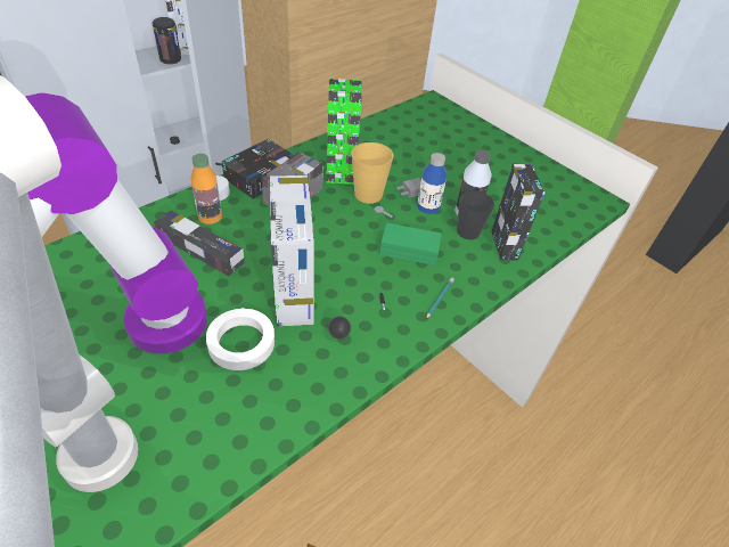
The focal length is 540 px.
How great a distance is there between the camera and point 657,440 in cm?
190.2

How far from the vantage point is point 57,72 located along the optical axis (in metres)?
1.49

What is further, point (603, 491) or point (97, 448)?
point (603, 491)

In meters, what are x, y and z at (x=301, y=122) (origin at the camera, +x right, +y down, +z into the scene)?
(-0.273, -0.652, 2.349)

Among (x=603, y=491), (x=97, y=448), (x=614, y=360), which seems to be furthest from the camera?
(x=614, y=360)

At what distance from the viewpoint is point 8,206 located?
329 mm

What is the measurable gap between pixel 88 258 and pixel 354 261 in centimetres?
51.1

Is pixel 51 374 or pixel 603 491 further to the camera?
pixel 603 491

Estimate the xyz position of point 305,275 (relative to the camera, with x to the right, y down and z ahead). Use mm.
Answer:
(-94, 3, 874)

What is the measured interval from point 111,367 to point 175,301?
163 mm

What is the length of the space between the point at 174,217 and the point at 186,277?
29.9cm

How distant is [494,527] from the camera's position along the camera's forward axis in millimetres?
1660

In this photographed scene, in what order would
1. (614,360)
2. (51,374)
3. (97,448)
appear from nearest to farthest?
(51,374) → (97,448) → (614,360)

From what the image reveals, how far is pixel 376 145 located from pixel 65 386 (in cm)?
80.5

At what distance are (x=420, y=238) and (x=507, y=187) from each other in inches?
7.82

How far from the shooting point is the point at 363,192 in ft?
3.90

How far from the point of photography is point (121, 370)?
0.88 metres

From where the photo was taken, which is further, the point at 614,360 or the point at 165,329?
the point at 614,360

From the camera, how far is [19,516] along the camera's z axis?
0.898 ft

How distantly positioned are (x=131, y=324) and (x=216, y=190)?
12.90 inches

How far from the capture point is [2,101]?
329 millimetres

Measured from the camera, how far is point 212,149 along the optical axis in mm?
1712

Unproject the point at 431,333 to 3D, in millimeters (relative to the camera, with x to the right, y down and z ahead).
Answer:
(119, 107, 975)
